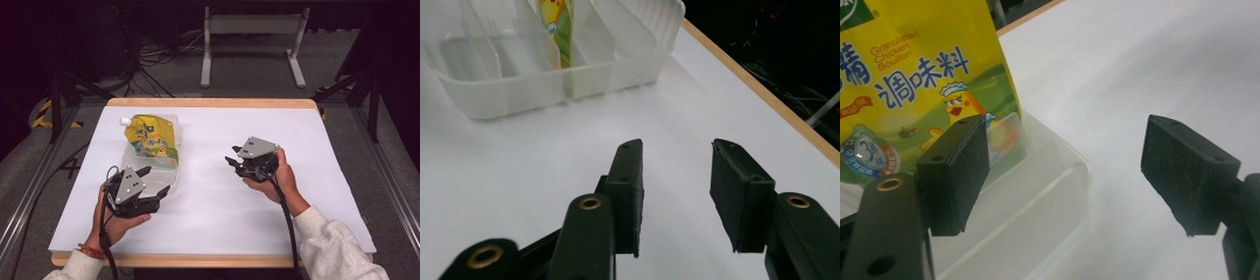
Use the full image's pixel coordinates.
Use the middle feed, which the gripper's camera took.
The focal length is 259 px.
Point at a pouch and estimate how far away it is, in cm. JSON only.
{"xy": [558, 30], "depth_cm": 21.4}
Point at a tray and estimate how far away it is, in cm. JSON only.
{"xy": [552, 89], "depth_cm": 23.2}
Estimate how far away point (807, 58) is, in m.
1.462
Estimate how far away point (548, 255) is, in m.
0.065
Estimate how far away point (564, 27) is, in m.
0.206
